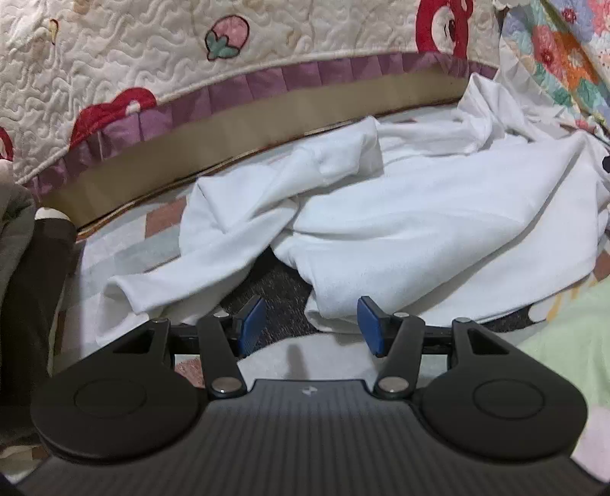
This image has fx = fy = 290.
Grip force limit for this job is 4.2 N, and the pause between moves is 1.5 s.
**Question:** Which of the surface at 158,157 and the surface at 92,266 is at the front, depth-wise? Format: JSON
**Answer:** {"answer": "surface at 92,266"}

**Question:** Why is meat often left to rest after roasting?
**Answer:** Resting helps the meat keep more of its juices when it is cut.

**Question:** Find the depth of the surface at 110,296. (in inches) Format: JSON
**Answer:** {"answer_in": 8.1}

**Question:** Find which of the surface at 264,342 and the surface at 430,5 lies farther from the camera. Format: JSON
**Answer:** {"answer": "surface at 430,5"}

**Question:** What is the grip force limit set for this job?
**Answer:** The grip force limit is 4.2 N.

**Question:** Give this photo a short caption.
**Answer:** Gripper facing crumpled white cloth

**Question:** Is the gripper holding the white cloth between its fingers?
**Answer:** No, the gripper's fingers are open with nothing held between them.

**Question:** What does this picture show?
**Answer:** A black gripper with blue-tipped fingers is in front of a crumpled white cloth lying on a patterned surface, with quilted and floral fabrics around it.

